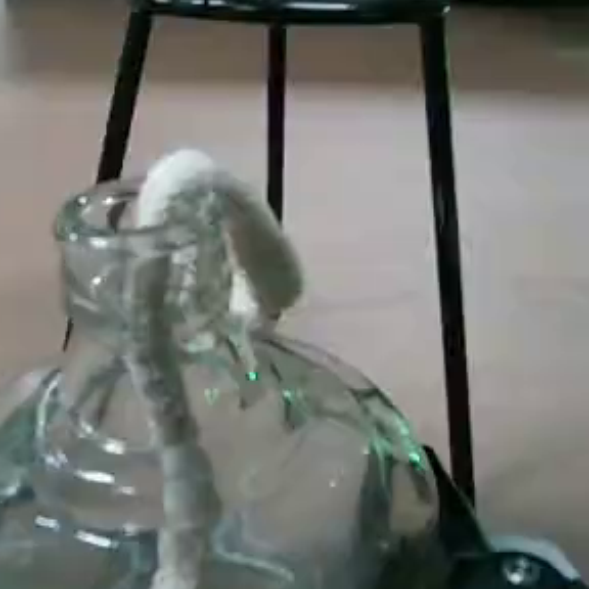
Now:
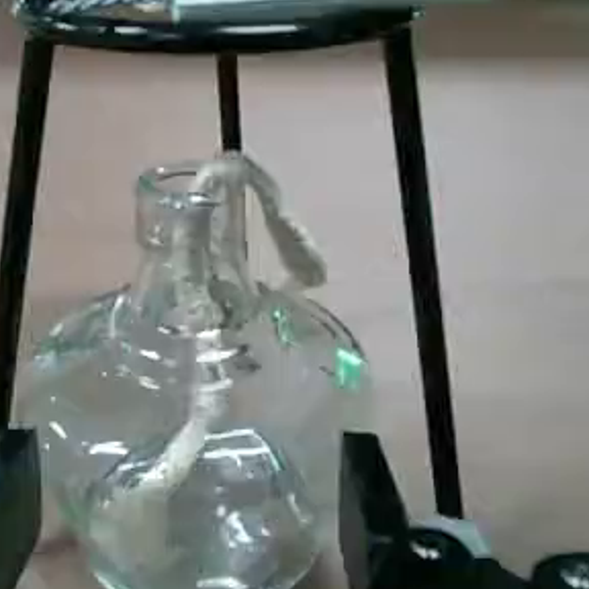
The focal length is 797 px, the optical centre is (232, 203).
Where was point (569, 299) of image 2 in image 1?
[568, 295]
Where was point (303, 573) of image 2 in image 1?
hidden
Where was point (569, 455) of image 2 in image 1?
[564, 416]
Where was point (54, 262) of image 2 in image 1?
hidden
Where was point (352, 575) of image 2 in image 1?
on the gripper
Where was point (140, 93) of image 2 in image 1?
[168, 106]
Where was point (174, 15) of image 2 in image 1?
out of view
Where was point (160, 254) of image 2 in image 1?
moved
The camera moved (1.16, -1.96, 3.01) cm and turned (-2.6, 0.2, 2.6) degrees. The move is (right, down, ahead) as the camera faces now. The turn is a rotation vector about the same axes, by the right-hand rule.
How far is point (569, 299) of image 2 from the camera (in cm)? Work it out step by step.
Same point in image 1: (568, 295)
Lens distortion: small
Without the rotation = (568, 295) rotated by (2.6, -0.2, -2.6) degrees = (566, 243)
Parallax in y = 243 − 299 = -56 px
Pixels from centre = 243 − 203 = 40 px
Depth = (focal length × move down − pixels from centre × move ahead) ÷ parallax = (797 × (-1.96) − 40 × 3.01) ÷ (-56) = (-1562.12 − 120.4) ÷ (-56) = -1682.52 ÷ (-56) = 30.0 cm
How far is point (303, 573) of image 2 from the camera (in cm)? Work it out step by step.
Same point in image 1: hidden, so can't triangulate
Estimated depth ≈ 17.8 cm
